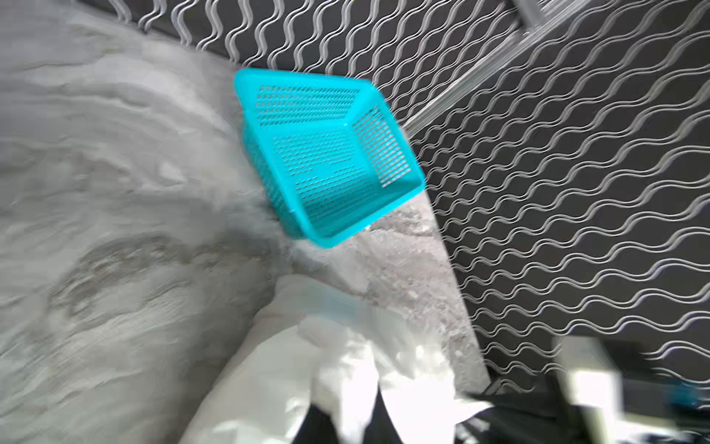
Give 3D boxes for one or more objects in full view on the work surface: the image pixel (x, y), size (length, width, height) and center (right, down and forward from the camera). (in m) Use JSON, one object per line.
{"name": "turquoise plastic basket", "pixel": [330, 156], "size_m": [0.353, 0.262, 0.103], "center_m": [-0.038, -0.115, 0.470]}

